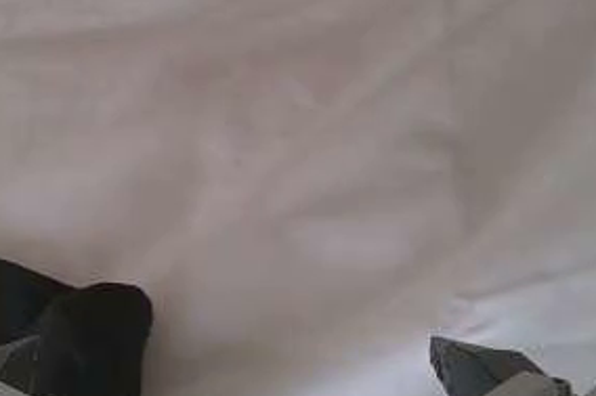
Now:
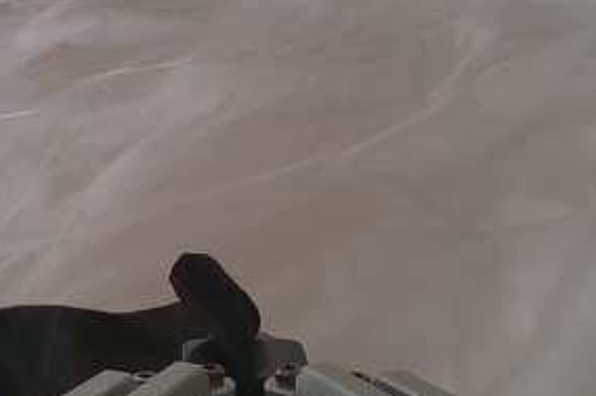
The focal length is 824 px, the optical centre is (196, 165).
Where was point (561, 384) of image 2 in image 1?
[556, 8]
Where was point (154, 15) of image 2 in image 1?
out of view
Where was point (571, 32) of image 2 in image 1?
out of view
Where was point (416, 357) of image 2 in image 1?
out of view
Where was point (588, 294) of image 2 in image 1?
out of view
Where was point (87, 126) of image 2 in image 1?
out of view
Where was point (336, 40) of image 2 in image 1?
out of view
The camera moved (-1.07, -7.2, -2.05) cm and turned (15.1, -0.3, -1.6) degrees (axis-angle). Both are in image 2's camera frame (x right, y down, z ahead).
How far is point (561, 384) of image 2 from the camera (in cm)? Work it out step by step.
In image 1: (556, 8)
Lens distortion: small
Without the rotation = (556, 8) rotated by (-15.1, 0.3, 1.6) degrees = (557, 237)
Disparity in y = 237 - 384 = -147 px
Pixels from centre = 237 - 165 = 72 px
Depth = (focal length * move down - pixels from centre * move ahead) / disparity = (824 * (-7.2) - 72 * (-2.05)) / (-147) = (-5932.8 - (-147.6)) / (-147) = -5785.2 / (-147) = 39.4 cm
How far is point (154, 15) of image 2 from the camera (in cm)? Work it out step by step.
In image 1: out of view, so can't triangulate
Depth ~ 108.5 cm
